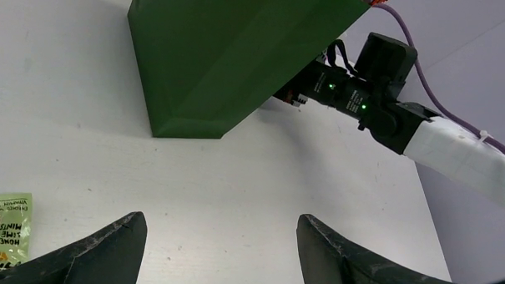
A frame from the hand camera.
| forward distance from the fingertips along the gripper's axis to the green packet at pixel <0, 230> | 7 centimetres |
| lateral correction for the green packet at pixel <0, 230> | Left |
